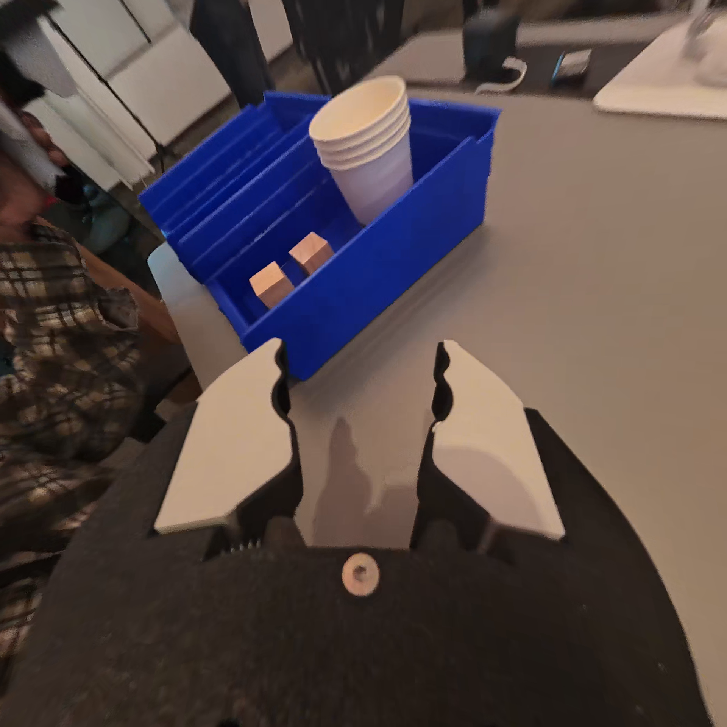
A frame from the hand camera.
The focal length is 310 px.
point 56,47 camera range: 2.97 m
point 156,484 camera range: 0.07 m
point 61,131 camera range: 3.21 m
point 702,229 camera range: 0.25 m
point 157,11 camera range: 3.34 m
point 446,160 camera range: 0.24 m
